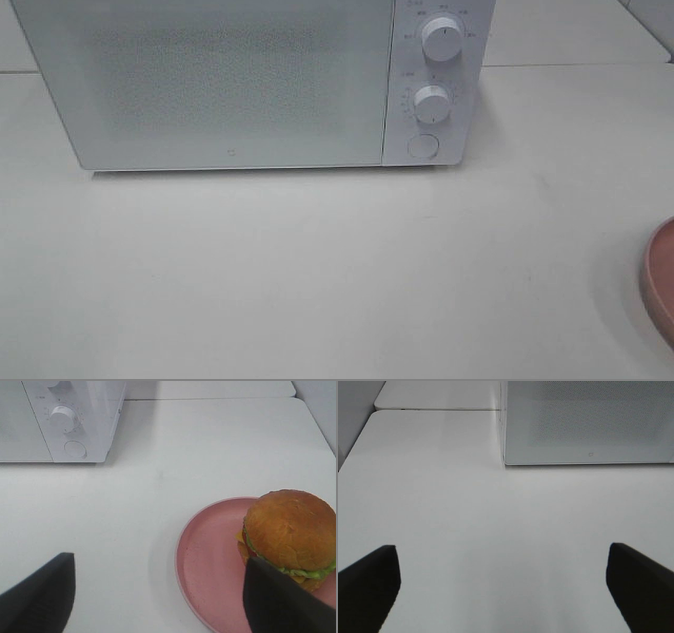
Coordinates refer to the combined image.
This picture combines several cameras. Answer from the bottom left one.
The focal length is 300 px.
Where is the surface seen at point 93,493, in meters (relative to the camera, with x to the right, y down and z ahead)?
(-0.124, -0.022, 0.503)

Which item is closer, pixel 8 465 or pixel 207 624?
pixel 207 624

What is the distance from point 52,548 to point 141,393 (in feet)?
1.520

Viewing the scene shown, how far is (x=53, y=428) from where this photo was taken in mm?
482

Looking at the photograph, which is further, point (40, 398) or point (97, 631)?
point (40, 398)

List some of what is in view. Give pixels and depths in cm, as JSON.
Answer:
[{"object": "pink plate", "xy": [211, 568], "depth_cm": 39.2}]

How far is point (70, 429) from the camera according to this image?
462mm

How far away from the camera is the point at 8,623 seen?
6.9 cm

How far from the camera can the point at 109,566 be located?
40.7cm

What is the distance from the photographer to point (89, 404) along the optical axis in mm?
448

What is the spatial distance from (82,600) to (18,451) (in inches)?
11.66

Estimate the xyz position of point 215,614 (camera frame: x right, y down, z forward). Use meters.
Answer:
(0.054, 0.122, 0.353)

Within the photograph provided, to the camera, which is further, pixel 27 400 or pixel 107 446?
pixel 107 446

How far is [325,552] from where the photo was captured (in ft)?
0.999

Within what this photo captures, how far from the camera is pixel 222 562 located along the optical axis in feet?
1.303

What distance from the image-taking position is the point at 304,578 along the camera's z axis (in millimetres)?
327

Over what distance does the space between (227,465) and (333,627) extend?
48.0 cm

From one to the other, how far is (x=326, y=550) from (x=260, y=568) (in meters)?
0.230
